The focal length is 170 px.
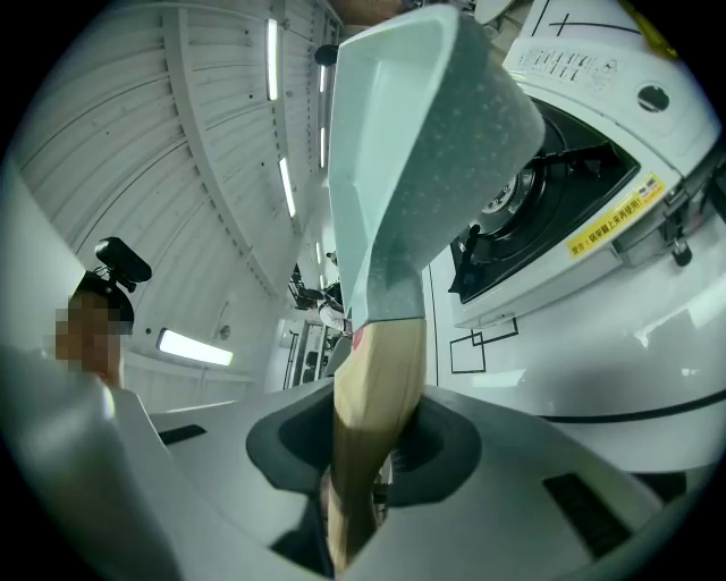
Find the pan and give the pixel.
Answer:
(414, 149)

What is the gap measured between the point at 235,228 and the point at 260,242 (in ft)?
3.28

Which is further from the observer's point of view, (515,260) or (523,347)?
(523,347)

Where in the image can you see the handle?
(373, 373)

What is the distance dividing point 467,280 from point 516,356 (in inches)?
5.18

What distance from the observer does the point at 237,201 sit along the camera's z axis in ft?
6.95

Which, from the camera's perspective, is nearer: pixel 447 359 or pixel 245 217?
pixel 447 359

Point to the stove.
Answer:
(546, 192)

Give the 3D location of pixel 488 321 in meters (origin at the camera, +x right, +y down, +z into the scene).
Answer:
(0.161, 0.039, 0.200)

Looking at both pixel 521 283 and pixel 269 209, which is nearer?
pixel 521 283

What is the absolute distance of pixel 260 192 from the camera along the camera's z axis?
2651 millimetres

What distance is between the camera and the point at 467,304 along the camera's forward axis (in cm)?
20.6

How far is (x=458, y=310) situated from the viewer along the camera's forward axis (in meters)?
0.22

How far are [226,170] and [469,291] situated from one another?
10.009 feet

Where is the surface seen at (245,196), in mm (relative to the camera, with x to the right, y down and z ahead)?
(-2015, -1577, 2273)

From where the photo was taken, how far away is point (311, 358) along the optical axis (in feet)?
10.48

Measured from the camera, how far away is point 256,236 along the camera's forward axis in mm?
2886

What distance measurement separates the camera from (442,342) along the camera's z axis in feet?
1.25

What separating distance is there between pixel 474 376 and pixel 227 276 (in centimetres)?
314.7

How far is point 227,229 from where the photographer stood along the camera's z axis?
206.9 centimetres
